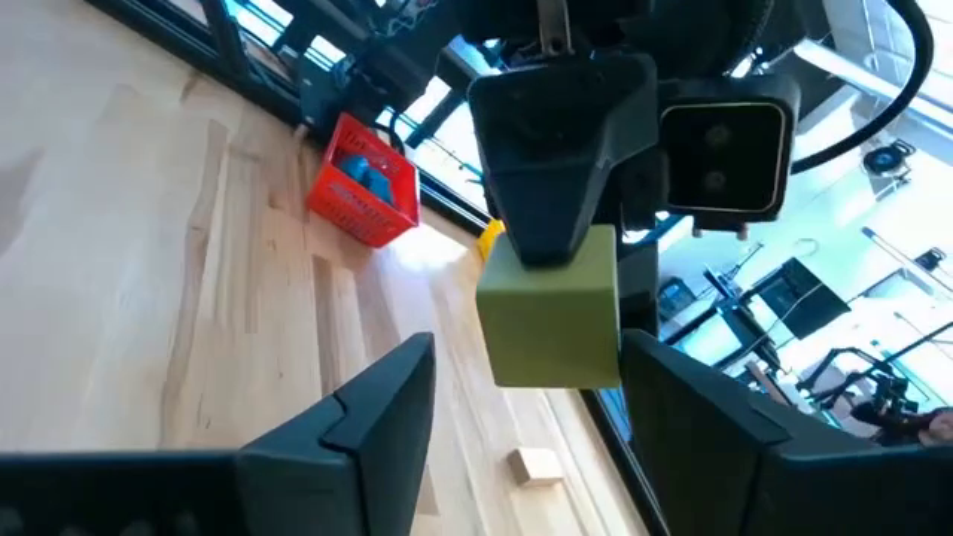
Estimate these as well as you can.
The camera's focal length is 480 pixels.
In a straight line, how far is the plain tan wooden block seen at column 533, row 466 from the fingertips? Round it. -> 0.37 m
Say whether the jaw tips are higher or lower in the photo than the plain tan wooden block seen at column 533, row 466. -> Higher
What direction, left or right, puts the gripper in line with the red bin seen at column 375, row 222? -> Left
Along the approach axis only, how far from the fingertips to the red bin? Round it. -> 0.39 m
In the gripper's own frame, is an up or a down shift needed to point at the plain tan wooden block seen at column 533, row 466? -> Down
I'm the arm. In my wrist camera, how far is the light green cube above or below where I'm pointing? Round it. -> Up by 0.01 m
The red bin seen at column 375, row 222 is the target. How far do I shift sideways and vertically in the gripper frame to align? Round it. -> Left by 0.13 m, then down by 0.08 m
